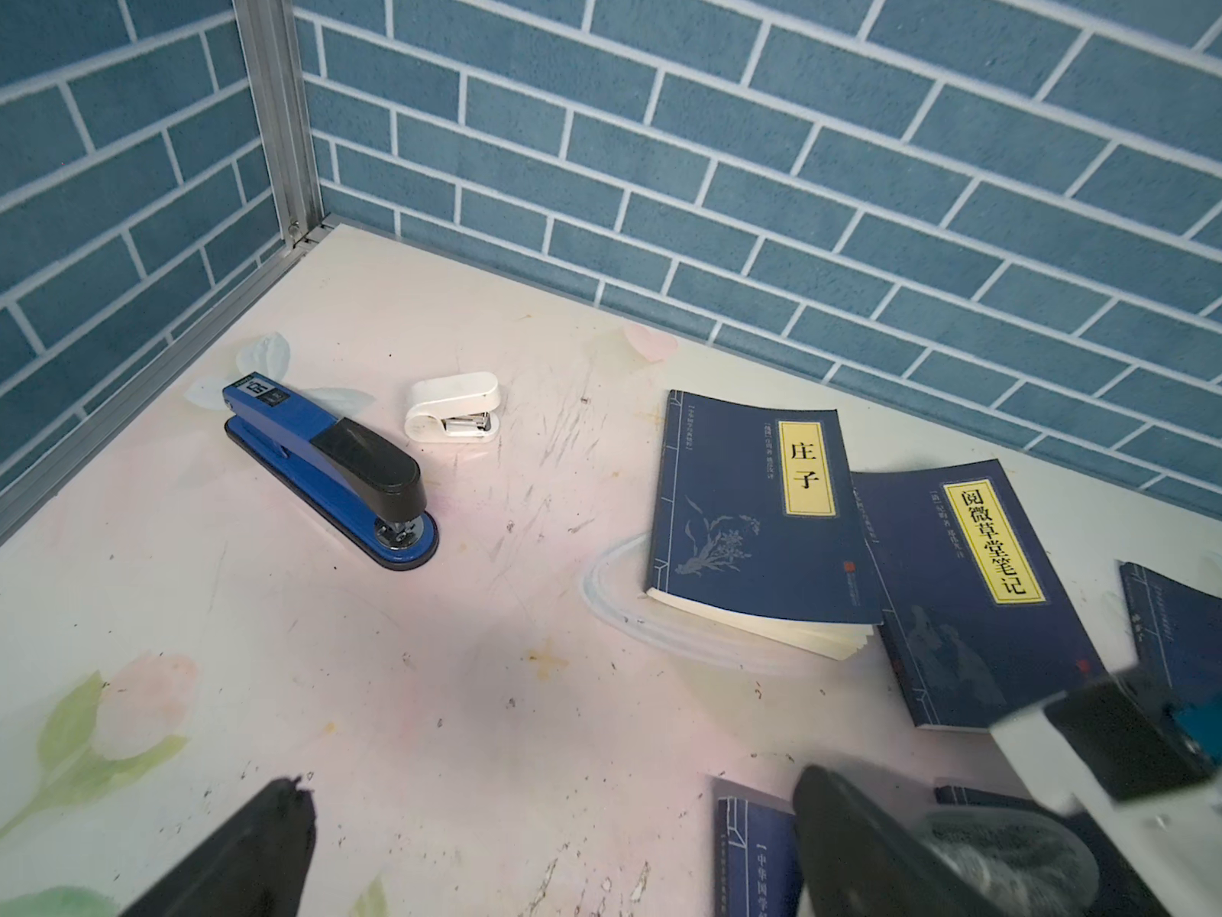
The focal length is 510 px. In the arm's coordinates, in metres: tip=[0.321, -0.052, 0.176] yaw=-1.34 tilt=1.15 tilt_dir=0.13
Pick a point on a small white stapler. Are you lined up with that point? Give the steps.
Small white stapler: pixel (449, 415)
Spot straight below the gripper: (468, 863)
Offset right in the image ≈ -0.038 m
Offset up in the image ≈ 0.229 m
Image right, in the arm's axes = (cos(yaw), sin(yaw)) = (cos(-1.34), sin(-1.34)) = (0.229, -0.973)
Image up, in the arm's axes = (-sin(yaw), cos(yaw)) = (0.973, 0.229)
Move = offset right × image right + offset up × image up = -0.038 × (0.229, -0.973) + 0.229 × (0.973, 0.229) = (0.214, 0.089) m
Goal = tip + move = (0.321, -0.052) + (0.214, 0.089) = (0.535, 0.037) m
Distance to move = √(0.214² + 0.089²) = 0.232 m
Lined up (within 0.02 m)? 0.232 ≥ 0.02, so no
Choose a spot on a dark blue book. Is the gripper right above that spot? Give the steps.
Dark blue book: pixel (760, 552)
Spot straight below the gripper: (468, 863)
Offset right in the image ≈ 0.169 m
Offset up in the image ≈ 0.154 m
Image right, in the arm's axes = (cos(yaw), sin(yaw)) = (cos(-1.34), sin(-1.34)) = (0.229, -0.973)
Image up, in the arm's axes = (-sin(yaw), cos(yaw)) = (0.973, 0.229)
Move = offset right × image right + offset up × image up = 0.169 × (0.229, -0.973) + 0.154 × (0.973, 0.229) = (0.189, -0.129) m
Goal = tip + move = (0.321, -0.052) + (0.189, -0.129) = (0.510, -0.181) m
Distance to move = √(0.189² + (-0.129)²) = 0.229 m
Lined up (within 0.02 m)? 0.229 ≥ 0.02, so no
